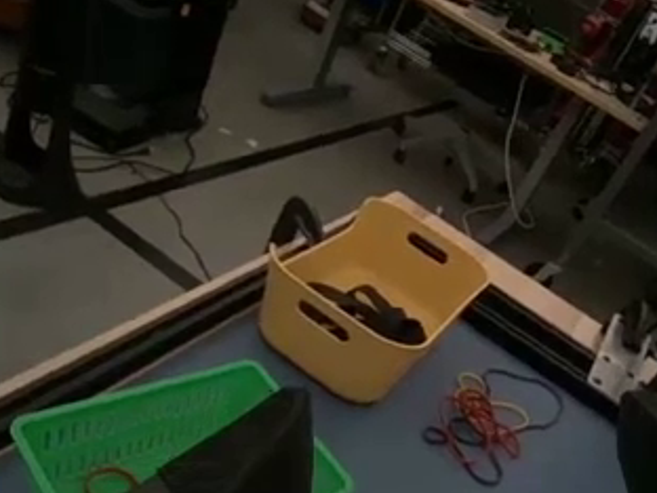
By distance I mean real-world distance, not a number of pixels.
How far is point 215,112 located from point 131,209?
91.5 cm

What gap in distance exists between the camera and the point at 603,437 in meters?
0.61

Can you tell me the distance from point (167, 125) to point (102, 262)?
0.87 meters

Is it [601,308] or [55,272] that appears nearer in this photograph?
[55,272]

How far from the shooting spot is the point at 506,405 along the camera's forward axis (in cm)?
60.3

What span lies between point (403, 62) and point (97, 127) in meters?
2.57

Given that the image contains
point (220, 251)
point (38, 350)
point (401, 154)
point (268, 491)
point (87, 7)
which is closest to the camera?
point (268, 491)

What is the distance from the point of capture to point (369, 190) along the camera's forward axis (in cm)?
293.7

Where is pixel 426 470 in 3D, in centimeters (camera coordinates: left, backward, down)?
(-7.4, -50.0, 17.0)

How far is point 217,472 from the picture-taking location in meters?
0.08

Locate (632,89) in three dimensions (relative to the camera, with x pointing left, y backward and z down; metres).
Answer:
(-1.199, -2.618, -0.620)

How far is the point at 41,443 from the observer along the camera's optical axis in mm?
364

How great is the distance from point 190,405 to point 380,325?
19.5 centimetres

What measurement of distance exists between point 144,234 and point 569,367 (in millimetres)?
1639

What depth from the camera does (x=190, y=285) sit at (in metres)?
1.99

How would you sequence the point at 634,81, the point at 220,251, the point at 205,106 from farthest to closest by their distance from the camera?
the point at 205,106
the point at 634,81
the point at 220,251

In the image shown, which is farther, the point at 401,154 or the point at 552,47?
the point at 401,154

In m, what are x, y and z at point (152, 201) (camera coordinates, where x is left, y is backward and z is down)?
(0.550, -2.267, -0.138)

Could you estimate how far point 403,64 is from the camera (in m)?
4.50

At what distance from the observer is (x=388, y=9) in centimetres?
406.9

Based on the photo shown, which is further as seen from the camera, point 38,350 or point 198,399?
point 38,350

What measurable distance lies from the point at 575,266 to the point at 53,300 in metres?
2.13

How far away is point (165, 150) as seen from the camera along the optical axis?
8.420 ft
